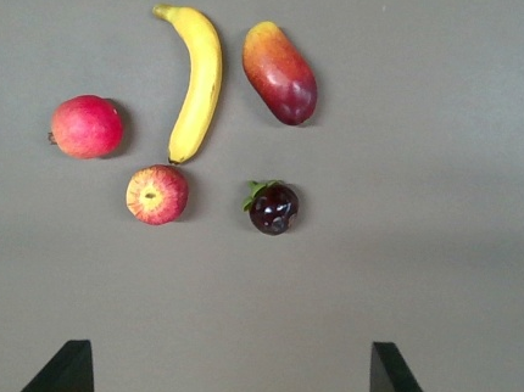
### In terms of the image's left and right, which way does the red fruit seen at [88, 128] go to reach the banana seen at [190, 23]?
right

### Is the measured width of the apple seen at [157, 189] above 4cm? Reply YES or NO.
YES

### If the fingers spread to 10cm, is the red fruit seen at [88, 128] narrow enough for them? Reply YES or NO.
YES

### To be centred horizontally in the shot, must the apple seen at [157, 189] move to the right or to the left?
right

